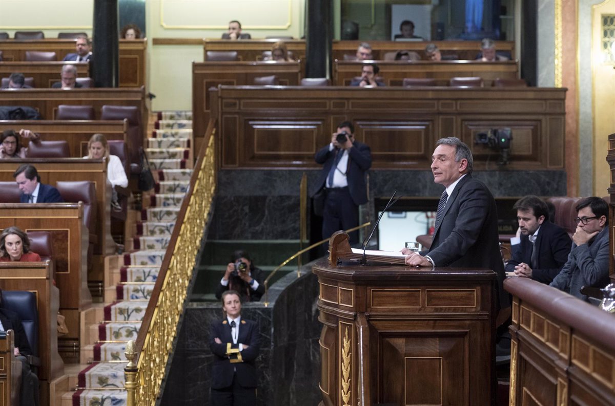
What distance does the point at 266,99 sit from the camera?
16.6m

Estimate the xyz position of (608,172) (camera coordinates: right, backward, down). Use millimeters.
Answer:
(3270, -17844, -334)

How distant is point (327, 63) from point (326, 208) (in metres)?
4.73

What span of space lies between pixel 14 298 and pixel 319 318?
425 cm

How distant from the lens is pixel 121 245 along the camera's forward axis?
14.0 m

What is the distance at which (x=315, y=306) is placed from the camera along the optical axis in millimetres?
12945

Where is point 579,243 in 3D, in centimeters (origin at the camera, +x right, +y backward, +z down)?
(127, -766, 19)

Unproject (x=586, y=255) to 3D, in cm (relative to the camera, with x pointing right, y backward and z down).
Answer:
(123, -723, 23)

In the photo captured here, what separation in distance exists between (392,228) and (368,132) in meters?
3.55

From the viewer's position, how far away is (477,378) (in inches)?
233

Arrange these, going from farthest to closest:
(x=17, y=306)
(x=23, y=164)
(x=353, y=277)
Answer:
(x=23, y=164) > (x=17, y=306) > (x=353, y=277)

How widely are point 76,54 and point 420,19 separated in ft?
23.8

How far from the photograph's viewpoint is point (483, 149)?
1637cm

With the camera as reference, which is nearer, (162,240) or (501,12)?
(162,240)

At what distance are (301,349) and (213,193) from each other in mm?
3657

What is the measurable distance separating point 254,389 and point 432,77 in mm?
9101

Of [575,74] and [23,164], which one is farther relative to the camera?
[575,74]

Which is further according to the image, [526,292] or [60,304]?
[60,304]

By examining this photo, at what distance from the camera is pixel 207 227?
14.8 meters

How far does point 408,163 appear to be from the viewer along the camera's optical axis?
16.5m

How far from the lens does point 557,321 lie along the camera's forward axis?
4.44 m

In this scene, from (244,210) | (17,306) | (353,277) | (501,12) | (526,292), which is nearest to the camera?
(526,292)

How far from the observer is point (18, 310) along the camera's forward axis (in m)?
10.4
